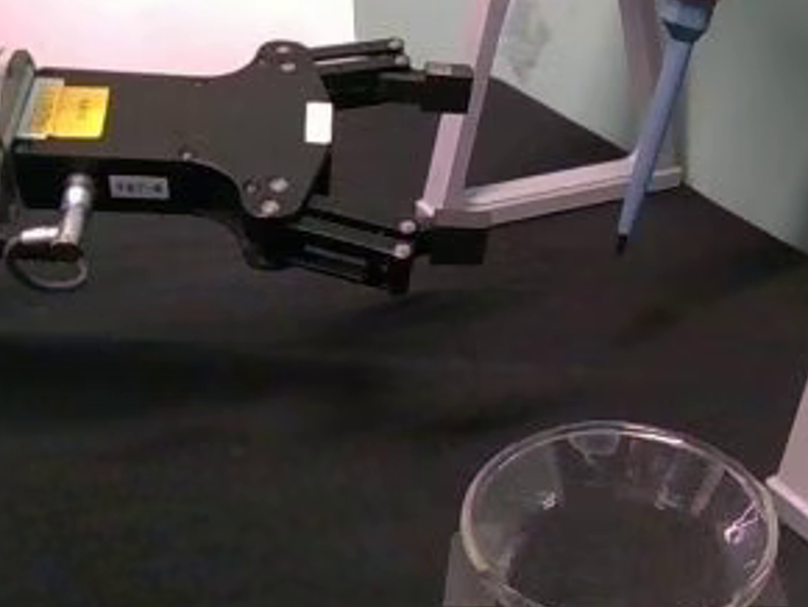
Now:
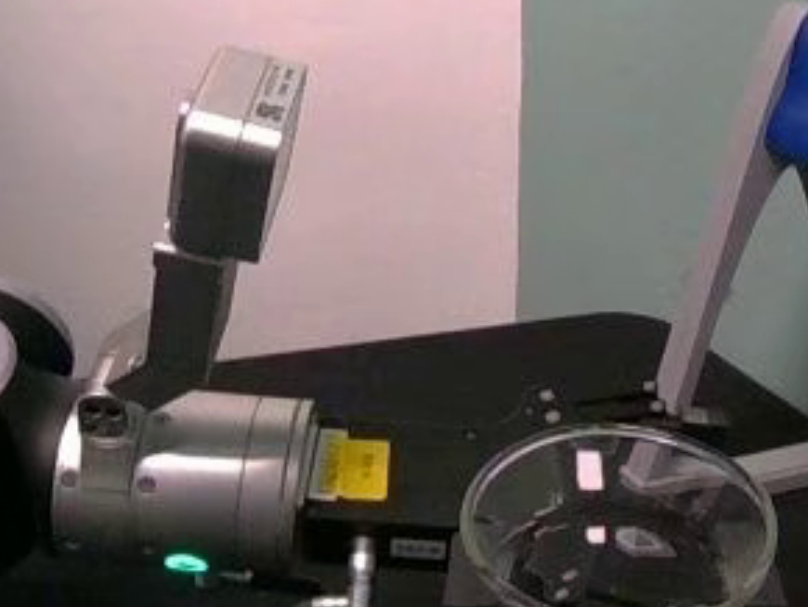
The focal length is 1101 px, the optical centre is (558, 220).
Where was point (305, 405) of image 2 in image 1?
[8, 49]
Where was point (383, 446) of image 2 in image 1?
[101, 93]
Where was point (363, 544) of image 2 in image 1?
[79, 180]
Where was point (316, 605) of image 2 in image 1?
[27, 238]
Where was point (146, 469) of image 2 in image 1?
out of view
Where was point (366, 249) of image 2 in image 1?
[193, 25]
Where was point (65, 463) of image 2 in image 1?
out of view
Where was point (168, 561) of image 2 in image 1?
out of view
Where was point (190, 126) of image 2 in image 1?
out of view
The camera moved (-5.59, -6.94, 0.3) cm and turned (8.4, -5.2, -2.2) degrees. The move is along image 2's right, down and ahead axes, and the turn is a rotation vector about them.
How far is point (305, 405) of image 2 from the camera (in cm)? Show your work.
Match in image 1: (8, 49)
Lens distortion: small
With the camera's turn undone = (8, 49) rotated by (-8.4, 5.2, 2.2) degrees = (137, 197)
Shift in y = 197 - 405 = -208 px
Pixels from centre = 197 - 220 = -23 px
Depth = (focal length × move down - pixels from centre × move ahead) / shift = (1101 × (-6.94) - (-23) × 0.3) / (-208) = (-7640.94 - (-6.9)) / (-208) = -7634.04 / (-208) = 36.7 cm
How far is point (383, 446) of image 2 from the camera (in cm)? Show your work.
Match in image 1: (101, 93)
Lens distortion: small
With the camera's turn undone = (101, 93) rotated by (-8.4, 5.2, 2.2) degrees = (219, 242)
Shift in y = 242 - 446 = -204 px
Pixels from centre = 242 - 220 = 22 px
Depth = (focal length × move down - pixels from centre × move ahead) / shift = (1101 × (-6.94) - 22 × 0.3) / (-204) = (-7640.94 - 6.6) / (-204) = -7647.54 / (-204) = 37.5 cm
